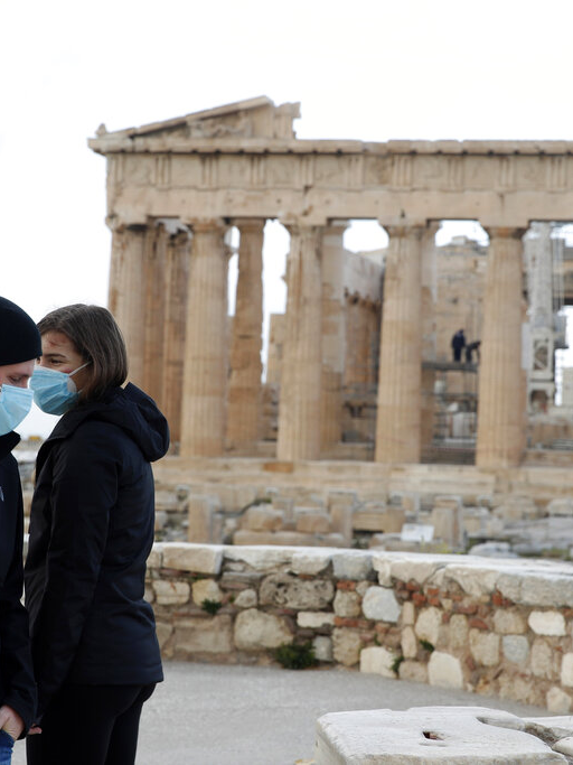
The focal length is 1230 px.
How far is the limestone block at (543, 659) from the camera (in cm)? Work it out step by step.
Edge pixels: (543, 639), (543, 678)
Physical size ≈ 24.3 cm
Size in pixels = 678 − 639 = 39 px
Distance from the camera = focal length × physical size / size in pixels = 1230 × 24.3 / 39 = 766.4 cm
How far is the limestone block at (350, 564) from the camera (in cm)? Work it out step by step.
Edge pixels: (332, 565), (372, 565)
Physical size ≈ 28.3 cm
Size in pixels = 372 − 332 = 40 px
Distance from the camera = focal length × physical size / size in pixels = 1230 × 28.3 / 40 = 870.2 cm
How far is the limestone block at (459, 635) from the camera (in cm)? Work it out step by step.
Edge pixels: (459, 614), (457, 651)
Physical size ≈ 24.5 cm
Size in pixels = √((459 − 457)² + (651 − 614)²) = 37 px
Distance from the camera = focal length × physical size / size in pixels = 1230 × 24.5 / 37 = 814.5 cm
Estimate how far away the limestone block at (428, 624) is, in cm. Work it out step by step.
Edge pixels: (434, 606), (434, 646)
Physical size ≈ 26.9 cm
Size in pixels = 646 − 606 = 40 px
Distance from the camera = focal length × physical size / size in pixels = 1230 × 26.9 / 40 = 827.2 cm
